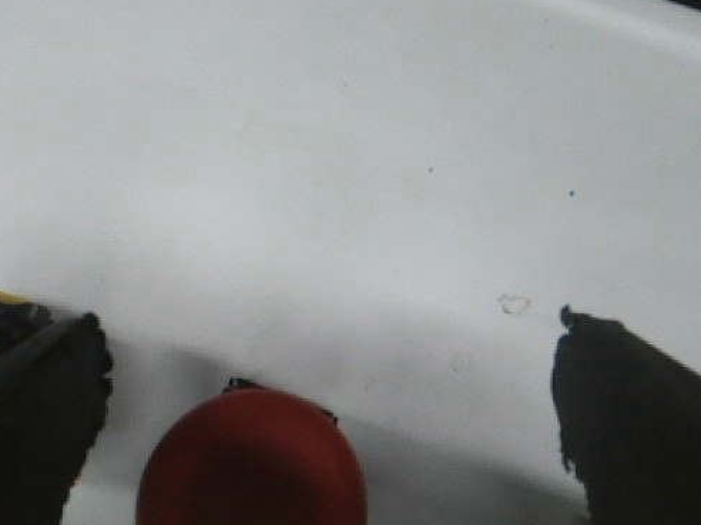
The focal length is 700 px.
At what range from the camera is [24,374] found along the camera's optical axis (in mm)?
88

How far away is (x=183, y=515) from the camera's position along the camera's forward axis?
0.387 feet

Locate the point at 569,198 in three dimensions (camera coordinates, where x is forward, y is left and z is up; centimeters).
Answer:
(21.5, -6.7, 2.0)

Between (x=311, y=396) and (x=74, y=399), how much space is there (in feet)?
0.326

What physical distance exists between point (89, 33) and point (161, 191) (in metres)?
0.056

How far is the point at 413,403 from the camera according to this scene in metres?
0.198

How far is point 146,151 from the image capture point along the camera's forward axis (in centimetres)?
20.4

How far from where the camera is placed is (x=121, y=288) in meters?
0.196

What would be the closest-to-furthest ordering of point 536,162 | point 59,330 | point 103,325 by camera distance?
point 59,330 < point 103,325 < point 536,162

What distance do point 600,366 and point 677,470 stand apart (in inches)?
0.83

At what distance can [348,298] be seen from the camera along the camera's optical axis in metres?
0.202

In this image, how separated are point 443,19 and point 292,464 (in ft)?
0.516

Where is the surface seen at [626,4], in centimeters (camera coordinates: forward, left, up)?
(23.1, -9.2, 8.6)

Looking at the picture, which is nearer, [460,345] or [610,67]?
[460,345]

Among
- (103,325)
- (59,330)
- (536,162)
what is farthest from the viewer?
(536,162)

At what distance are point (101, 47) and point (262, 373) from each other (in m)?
0.110

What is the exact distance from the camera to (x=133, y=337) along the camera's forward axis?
194 mm

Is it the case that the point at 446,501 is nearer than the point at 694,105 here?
Yes

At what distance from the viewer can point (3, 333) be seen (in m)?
0.150

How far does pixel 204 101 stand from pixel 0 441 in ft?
0.477

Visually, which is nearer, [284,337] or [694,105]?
[284,337]

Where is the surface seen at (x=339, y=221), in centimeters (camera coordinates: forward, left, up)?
(20.6, 0.3, 1.2)

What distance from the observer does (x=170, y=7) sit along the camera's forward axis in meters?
0.213
